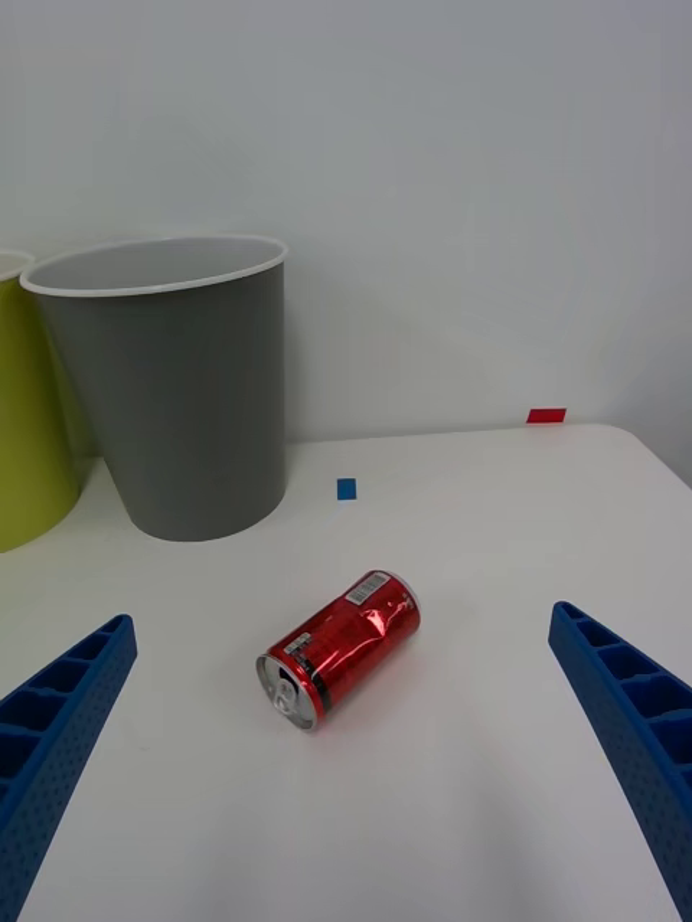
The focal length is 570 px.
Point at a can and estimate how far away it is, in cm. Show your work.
Pixel: (340, 647)
Opposite edges: (274, 706), (401, 581)
Apparent size = √((401 - 274)² + (706 - 581)²) = 178 px
Real size ≈ 11.3 cm
Depth = focal length × real size / apparent size = 570 × 11.3 / 178 = 36.2 cm
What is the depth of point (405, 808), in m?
0.302
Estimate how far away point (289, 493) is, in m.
0.564
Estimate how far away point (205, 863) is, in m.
0.283
